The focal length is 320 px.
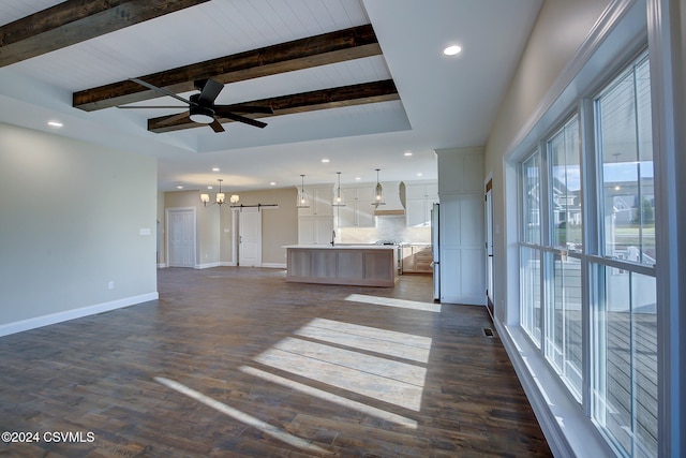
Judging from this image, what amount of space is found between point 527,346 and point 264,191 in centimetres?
949

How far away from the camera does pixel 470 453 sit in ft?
5.88

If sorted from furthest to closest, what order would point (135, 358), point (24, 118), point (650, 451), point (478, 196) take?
point (478, 196), point (24, 118), point (135, 358), point (650, 451)

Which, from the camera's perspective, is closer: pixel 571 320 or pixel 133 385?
pixel 571 320

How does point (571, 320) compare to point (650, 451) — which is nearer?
point (650, 451)

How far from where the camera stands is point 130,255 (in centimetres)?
550

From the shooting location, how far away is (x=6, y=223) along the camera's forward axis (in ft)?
13.1

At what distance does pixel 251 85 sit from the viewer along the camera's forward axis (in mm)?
3680

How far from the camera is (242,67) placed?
300cm

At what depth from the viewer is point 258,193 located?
1098 centimetres

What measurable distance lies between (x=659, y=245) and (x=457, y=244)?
4632mm

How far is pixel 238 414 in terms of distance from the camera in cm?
218

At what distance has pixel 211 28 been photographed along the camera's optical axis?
2617mm

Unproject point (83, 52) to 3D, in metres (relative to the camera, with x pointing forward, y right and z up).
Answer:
(2.98, -2.44, 1.66)

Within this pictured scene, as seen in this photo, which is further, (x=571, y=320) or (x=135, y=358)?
(x=135, y=358)

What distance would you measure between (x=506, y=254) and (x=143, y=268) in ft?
19.2

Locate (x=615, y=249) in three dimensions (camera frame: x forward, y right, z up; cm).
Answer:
(142, 122, -9)

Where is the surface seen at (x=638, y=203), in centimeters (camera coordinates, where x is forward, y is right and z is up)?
(122, 113, 10)

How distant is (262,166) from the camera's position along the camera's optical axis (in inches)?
272

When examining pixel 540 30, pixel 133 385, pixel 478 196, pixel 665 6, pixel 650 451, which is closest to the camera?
pixel 665 6

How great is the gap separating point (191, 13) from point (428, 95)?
220 cm

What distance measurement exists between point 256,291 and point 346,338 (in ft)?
11.4

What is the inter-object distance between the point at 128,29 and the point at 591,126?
135 inches
